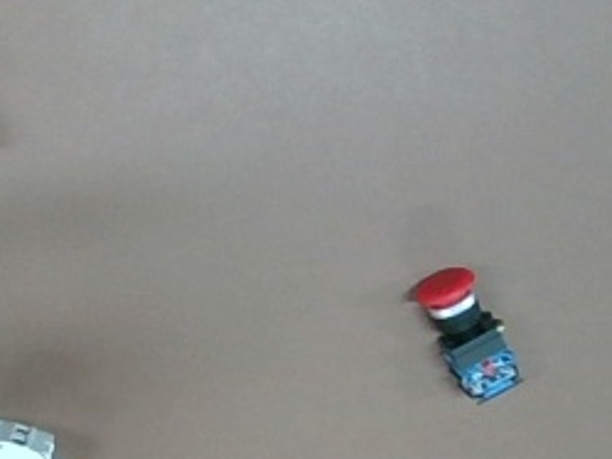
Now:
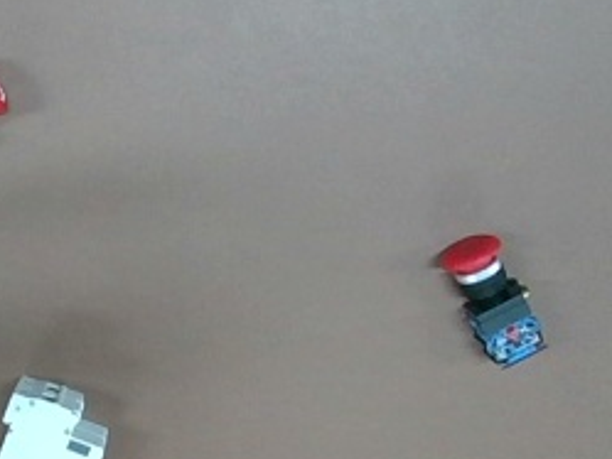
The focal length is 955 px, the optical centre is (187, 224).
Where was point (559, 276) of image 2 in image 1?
[533, 308]
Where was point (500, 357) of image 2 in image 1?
[475, 391]
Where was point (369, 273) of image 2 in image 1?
[343, 308]
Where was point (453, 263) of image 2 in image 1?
[427, 298]
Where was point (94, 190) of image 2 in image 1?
[62, 227]
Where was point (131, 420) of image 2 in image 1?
out of view
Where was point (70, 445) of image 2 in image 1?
out of view
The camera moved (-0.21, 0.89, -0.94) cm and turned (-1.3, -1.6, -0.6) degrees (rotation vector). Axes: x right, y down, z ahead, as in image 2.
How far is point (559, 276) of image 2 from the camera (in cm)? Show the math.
Same point in image 1: (533, 308)
Lens distortion: small
Without the rotation = (533, 308) rotated by (1.3, 1.6, 0.6) degrees = (562, 291)
Parallax in y = 291 - 276 = 15 px
Pixels from centre = 291 - 224 = 67 px
Depth = (focal length * move down - pixels from centre * move ahead) / parallax = (955 * 0.89 - 67 * (-0.94)) / 15 = (849.95 - (-62.98)) / 15 = 912.93 / 15 = 60.9 cm
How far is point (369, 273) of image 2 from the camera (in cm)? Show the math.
Same point in image 1: (343, 308)
Lens distortion: small
Without the rotation = (343, 308) rotated by (1.3, 1.6, 0.6) degrees = (369, 288)
Parallax in y = 288 - 273 = 15 px
Pixels from centre = 288 - 224 = 64 px
Depth = (focal length * move down - pixels from centre * move ahead) / parallax = (955 * 0.89 - 64 * (-0.94)) / 15 = (849.95 - (-60.16)) / 15 = 910.11 / 15 = 60.7 cm
